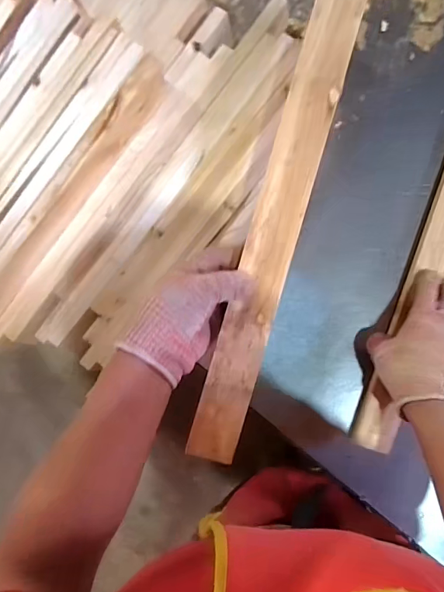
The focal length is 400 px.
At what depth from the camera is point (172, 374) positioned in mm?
375

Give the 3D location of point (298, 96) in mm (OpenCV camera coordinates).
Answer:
(80, -182, 450)

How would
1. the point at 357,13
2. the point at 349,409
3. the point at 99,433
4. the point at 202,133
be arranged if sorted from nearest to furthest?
the point at 99,433
the point at 357,13
the point at 349,409
the point at 202,133

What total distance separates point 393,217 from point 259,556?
0.497m

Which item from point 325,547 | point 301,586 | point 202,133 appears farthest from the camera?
point 202,133

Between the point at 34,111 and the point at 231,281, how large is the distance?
1.198 feet

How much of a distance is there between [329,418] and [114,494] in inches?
12.70

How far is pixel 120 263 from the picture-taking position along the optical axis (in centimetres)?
57.4

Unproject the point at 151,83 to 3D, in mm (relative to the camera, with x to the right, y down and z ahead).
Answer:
(-81, -238, 570)

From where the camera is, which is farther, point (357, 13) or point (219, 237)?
point (219, 237)

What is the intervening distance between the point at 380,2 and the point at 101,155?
43.9cm

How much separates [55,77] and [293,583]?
614mm

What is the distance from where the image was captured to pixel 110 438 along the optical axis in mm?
332

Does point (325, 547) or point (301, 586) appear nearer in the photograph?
point (301, 586)

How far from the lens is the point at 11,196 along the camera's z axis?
56.5 cm

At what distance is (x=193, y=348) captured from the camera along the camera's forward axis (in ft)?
1.256

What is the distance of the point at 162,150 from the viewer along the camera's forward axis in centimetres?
59.6

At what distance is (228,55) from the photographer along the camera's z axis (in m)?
0.607

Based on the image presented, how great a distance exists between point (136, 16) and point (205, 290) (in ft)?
1.439

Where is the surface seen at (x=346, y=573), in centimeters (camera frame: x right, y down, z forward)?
(6.9, 15.4, 18.4)

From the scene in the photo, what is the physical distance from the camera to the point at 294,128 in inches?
17.54

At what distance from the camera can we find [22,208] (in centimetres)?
55.7

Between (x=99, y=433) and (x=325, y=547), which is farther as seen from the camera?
(x=99, y=433)
